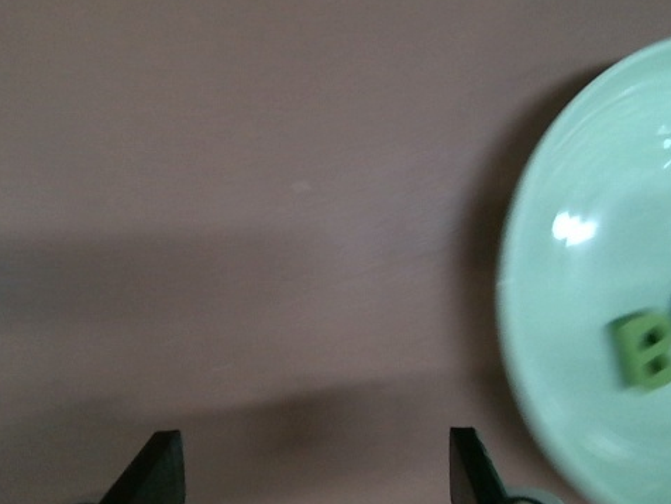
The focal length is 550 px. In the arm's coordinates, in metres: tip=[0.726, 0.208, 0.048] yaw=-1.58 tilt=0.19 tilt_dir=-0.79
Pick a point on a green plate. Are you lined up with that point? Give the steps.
Green plate: pixel (650, 187)
Spot straight below the gripper: (306, 402)
Gap right in the picture ≈ 0.146 m
Gap up in the picture ≈ 0.084 m
Picture right, in the arm's axes = (cos(yaw), sin(yaw)) = (cos(-1.58), sin(-1.58)) = (-0.009, -1.000)
Picture up, in the arm's axes = (-sin(yaw), cos(yaw)) = (1.000, -0.009)
Move = gap right × picture right + gap up × picture up = 0.146 × (-0.009, -1.000) + 0.084 × (1.000, -0.009) = (0.083, -0.147) m
Target = tip + move = (0.726, 0.208) + (0.083, -0.147) = (0.809, 0.061) m
Length of the move = √(0.083² + (-0.147)²) = 0.169 m
Lined up (within 0.02 m)? 0.169 ≥ 0.02, so no
